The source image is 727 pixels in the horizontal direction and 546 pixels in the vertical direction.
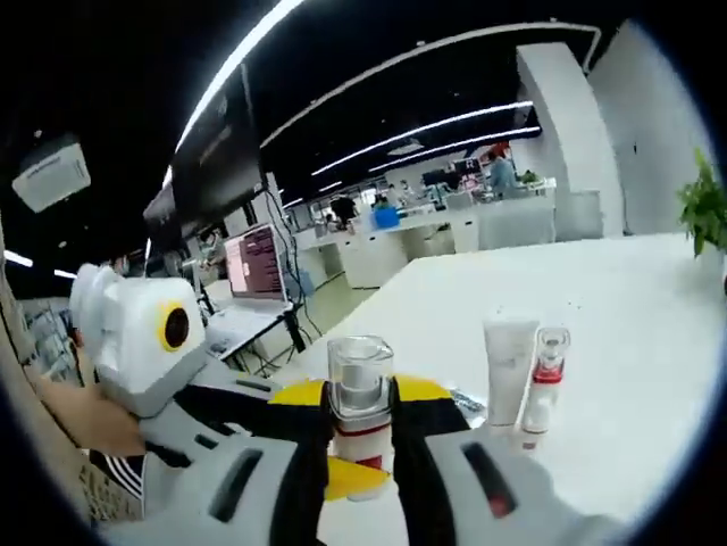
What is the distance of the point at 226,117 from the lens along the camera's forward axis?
422 millimetres

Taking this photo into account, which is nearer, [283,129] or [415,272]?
[415,272]

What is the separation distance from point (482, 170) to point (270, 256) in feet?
15.63

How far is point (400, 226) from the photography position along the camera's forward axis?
285.1 cm

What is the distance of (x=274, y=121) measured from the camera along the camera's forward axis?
108.42 inches

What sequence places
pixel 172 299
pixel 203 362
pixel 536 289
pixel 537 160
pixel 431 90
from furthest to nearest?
pixel 537 160 → pixel 431 90 → pixel 536 289 → pixel 203 362 → pixel 172 299

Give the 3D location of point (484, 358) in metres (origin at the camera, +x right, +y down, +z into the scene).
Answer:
(0.242, 0.169, 0.405)

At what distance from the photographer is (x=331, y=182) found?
5378 millimetres

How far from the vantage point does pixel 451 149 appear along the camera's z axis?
479.8cm

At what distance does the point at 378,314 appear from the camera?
2.455 feet

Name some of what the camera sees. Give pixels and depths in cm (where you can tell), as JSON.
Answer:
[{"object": "white table", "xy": [636, 284]}, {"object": "white tube", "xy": [509, 370], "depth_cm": 20.5}, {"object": "small clear-capped bottle", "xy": [360, 415]}, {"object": "red band", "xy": [545, 378]}]

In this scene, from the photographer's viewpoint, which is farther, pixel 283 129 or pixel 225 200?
pixel 283 129

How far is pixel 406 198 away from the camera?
17.936 feet

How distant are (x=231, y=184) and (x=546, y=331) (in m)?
0.64

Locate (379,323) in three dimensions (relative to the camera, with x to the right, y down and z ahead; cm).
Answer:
(5.5, 14.9, 69.0)

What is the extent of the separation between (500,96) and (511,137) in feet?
5.20

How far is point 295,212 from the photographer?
539.5cm

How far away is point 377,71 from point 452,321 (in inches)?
112.87
